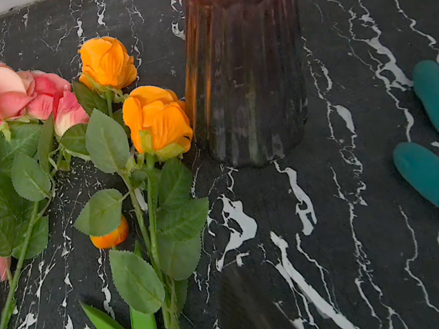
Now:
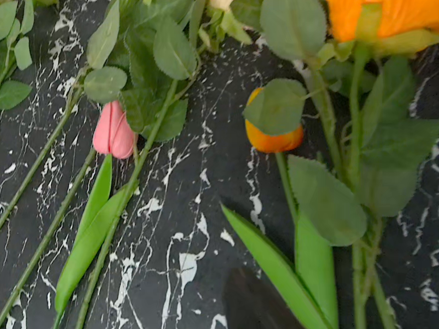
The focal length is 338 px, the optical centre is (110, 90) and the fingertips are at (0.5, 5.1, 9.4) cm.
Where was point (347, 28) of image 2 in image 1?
[139, 145]
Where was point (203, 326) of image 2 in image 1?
out of view
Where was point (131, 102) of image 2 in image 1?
out of view
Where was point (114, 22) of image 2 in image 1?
out of view
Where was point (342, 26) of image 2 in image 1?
[136, 143]
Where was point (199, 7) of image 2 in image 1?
[47, 139]
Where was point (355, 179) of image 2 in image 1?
[156, 257]
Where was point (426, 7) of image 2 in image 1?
[177, 126]
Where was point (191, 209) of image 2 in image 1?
[60, 314]
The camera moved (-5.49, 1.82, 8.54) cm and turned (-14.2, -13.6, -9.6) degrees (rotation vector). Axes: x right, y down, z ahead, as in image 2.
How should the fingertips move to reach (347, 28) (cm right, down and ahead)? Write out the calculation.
Match in image 1: (139, 145)
Lens distortion: small
Corrected for the turn = (139, 145) rotated by (14.2, 13.6, 9.6) degrees = (219, 72)
Parallax in x = 219 - 347 = -128 px
Pixels from centre = 219 - 110 = 109 px
Depth = (focal length * move right - pixels from centre * move ahead) / parallax = (338 * (-5.49) - 109 * 8.54) / (-128) = (-1855.62 - 930.86) / (-128) = -2786.48 / (-128) = 21.8 cm
Right of the camera: about 15.4 cm
Down from the camera: about -3.7 cm
Offset = (right, down, depth) - fingertips = (15.4, -3.7, 21.8) - (0.5, 5.1, 9.4) = (14.9, -8.8, 12.4) cm
Between the fingers? no
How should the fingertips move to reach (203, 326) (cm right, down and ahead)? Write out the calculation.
Match in image 1: out of view, so can't triangulate
Estimated depth: about 22.8 cm
Right of the camera: about 6.3 cm
Down from the camera: about 14.9 cm
Offset = (right, down, depth) - fingertips = (6.3, 14.9, 22.8) - (0.5, 5.1, 9.4) = (5.8, 9.8, 13.4) cm
Between the fingers? no
